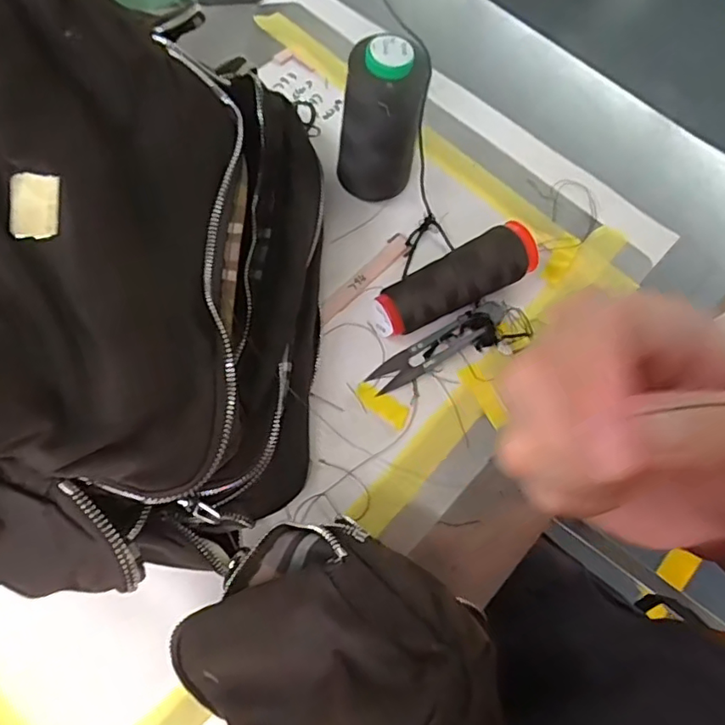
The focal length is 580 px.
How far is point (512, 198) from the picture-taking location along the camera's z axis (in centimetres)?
44.8

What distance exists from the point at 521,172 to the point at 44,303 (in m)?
0.362

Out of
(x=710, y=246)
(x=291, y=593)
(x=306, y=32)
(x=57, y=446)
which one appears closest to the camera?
(x=57, y=446)

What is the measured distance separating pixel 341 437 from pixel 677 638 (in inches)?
8.07

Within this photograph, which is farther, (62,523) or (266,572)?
(266,572)

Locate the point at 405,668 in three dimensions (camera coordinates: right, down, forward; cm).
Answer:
(1.7, 12.1, 22.8)

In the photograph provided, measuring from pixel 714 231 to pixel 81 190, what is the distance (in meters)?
0.440

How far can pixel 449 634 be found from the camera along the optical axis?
23.4 centimetres

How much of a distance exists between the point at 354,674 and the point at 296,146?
1.000 feet

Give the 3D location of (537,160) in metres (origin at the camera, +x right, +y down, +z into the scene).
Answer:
(0.142, -0.164, 0.469)

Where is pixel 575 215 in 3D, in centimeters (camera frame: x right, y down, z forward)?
(16.4, -11.4, 44.6)

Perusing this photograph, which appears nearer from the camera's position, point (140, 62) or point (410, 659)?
point (410, 659)

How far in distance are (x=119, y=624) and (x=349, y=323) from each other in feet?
0.972

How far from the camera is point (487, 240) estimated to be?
388 mm

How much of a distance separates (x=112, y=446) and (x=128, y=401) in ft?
0.062

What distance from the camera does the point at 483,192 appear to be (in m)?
0.457

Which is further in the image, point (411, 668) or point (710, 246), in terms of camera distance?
point (710, 246)

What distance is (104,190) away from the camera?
0.266 metres

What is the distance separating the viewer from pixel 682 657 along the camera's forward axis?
24.1cm

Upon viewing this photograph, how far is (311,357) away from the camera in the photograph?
1.228ft

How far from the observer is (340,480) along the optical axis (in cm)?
35.9

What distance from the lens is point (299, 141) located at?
378 mm

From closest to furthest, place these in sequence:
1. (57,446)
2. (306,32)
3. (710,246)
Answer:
(57,446), (710,246), (306,32)
